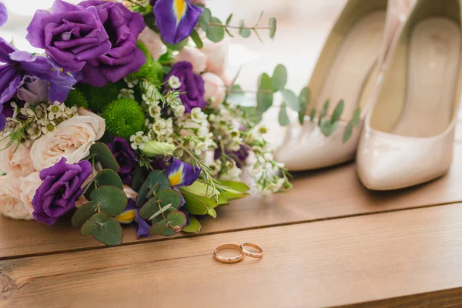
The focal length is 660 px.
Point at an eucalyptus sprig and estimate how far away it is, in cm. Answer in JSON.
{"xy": [222, 28], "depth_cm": 54.6}
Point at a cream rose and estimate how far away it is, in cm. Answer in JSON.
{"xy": [66, 142], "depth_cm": 46.9}
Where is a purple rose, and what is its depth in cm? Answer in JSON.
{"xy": [59, 190], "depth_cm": 45.6}
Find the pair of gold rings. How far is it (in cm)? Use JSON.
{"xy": [240, 251], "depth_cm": 47.6}
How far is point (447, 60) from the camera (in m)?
0.669
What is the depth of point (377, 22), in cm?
67.8
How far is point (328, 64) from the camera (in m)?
0.674
